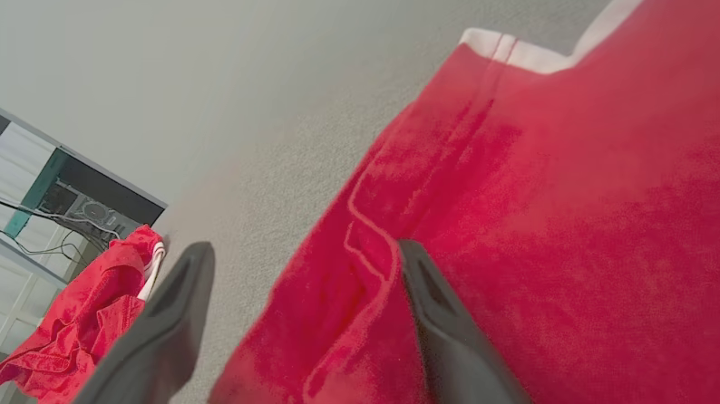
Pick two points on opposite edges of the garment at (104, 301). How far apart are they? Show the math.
Physical size ≈ 19.7 cm
Edges: (25, 393), (160, 237)
Size in the image = √((160 - 25)² + (393 - 237)²) = 206 px
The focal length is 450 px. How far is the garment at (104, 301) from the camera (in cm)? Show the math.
Distance from the camera = focal length × physical size / size in the image = 450 × 19.7 / 206 = 43.0 cm
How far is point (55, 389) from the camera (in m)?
0.416
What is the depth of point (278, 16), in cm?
62.6
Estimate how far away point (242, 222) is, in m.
0.335
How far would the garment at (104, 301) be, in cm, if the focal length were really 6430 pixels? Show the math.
Distance from the camera = focal length × physical size / size in the image = 6430 × 19.7 / 206 = 614.9 cm
